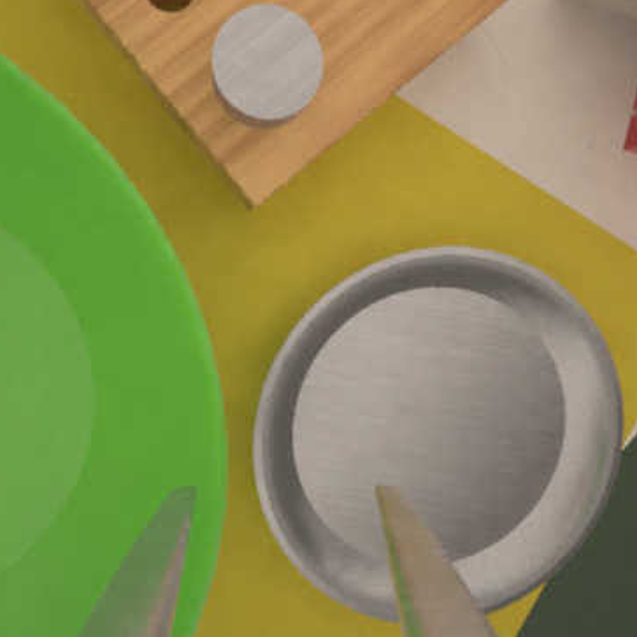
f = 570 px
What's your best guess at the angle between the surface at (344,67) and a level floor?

0 deg.

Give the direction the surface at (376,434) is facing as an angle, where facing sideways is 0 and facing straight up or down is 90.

90 deg.

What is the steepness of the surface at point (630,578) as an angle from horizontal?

90 deg.

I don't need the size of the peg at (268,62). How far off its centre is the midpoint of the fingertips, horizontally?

4.7 inches.

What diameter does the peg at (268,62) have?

1.3 inches.

